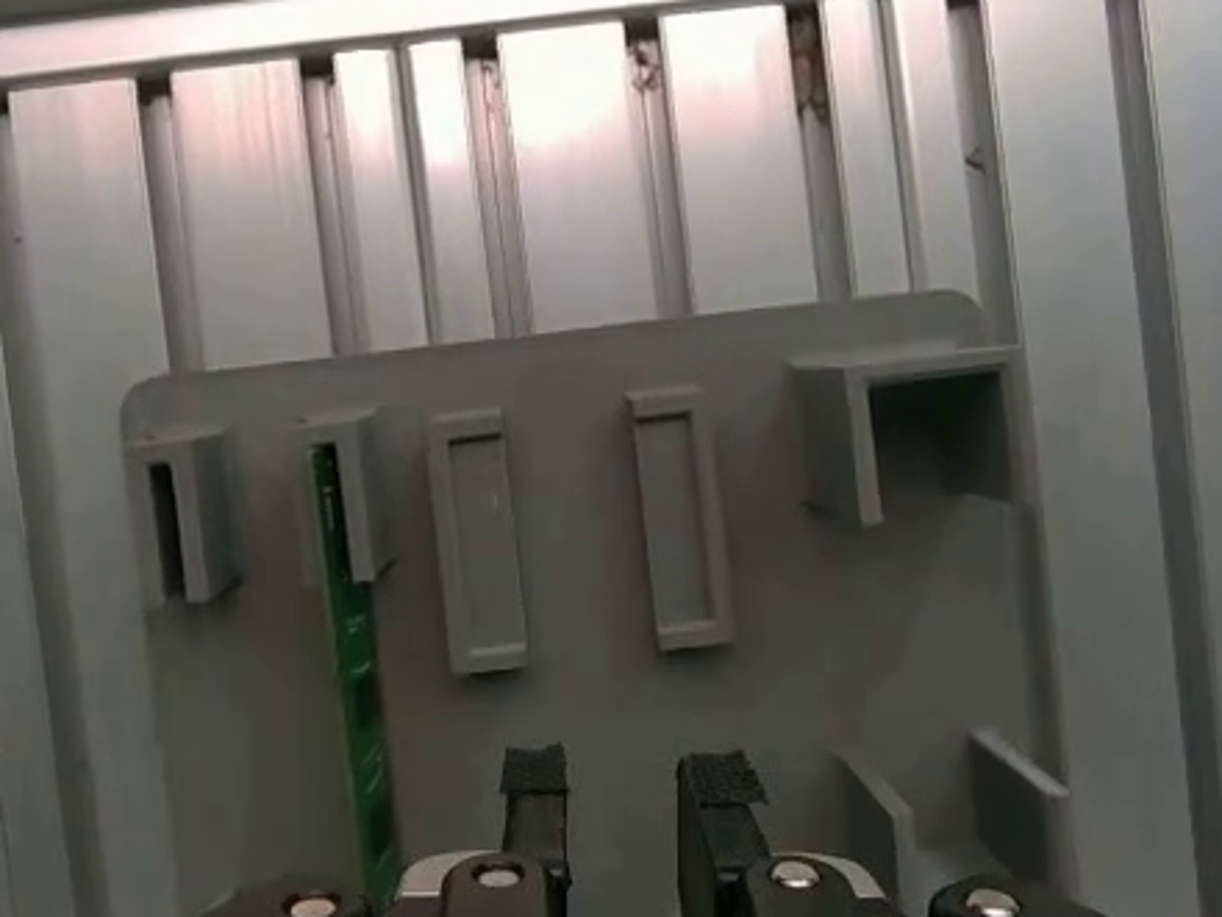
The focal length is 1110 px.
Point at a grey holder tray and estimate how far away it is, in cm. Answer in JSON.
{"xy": [587, 393], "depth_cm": 25.9}
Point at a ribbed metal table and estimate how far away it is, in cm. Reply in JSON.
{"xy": [587, 112], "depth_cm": 26.8}
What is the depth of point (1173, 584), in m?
0.273
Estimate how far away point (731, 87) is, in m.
0.268
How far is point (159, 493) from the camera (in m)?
0.240
